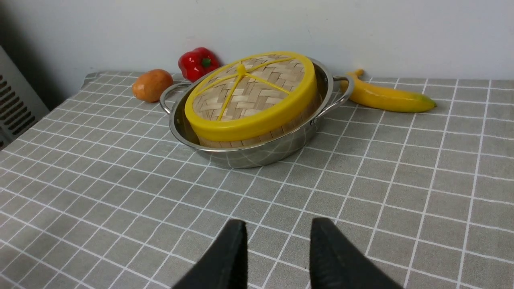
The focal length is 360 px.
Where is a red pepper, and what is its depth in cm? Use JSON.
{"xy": [198, 62], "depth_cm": 79.6}
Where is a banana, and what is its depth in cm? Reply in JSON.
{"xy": [386, 98], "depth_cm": 59.7}
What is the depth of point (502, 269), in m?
0.37
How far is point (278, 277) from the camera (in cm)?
42.5
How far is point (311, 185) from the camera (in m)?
0.53
